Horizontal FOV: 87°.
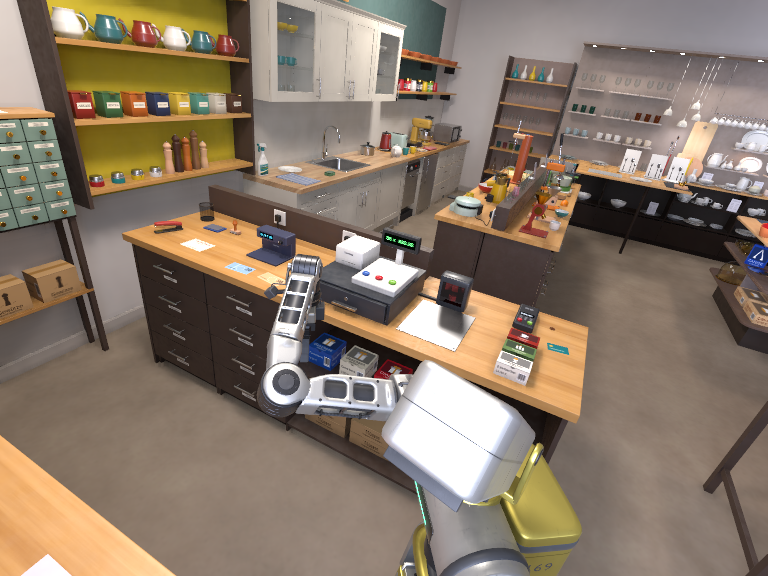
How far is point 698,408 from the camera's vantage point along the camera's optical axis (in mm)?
2853

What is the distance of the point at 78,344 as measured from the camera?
2.655 meters

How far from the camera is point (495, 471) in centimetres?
38.1

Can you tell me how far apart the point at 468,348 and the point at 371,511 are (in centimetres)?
95.6

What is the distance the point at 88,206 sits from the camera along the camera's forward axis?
2.279m

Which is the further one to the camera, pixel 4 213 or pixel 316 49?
pixel 316 49

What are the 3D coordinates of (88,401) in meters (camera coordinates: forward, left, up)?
(2.284, 1.674, -0.643)

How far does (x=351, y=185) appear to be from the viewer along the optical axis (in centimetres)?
405.4

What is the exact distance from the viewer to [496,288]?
3161 millimetres

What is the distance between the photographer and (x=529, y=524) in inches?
23.77

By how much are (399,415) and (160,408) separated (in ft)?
7.706

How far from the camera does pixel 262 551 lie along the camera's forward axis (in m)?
1.702

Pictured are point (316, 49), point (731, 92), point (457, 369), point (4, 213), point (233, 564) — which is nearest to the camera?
point (457, 369)

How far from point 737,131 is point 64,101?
722.5cm

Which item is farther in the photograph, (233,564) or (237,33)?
(237,33)

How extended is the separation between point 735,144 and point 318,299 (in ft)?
22.169

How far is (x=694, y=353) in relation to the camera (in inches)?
137.54

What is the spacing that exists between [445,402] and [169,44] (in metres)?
2.943

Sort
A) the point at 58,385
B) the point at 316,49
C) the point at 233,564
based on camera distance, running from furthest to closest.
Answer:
1. the point at 316,49
2. the point at 58,385
3. the point at 233,564

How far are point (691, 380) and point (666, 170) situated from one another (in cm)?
403.6

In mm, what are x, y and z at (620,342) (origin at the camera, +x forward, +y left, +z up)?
(3510, -2059, -475)

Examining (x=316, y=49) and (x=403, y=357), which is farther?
(x=316, y=49)

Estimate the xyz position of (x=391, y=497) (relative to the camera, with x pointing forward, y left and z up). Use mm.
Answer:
(1986, -37, -1032)
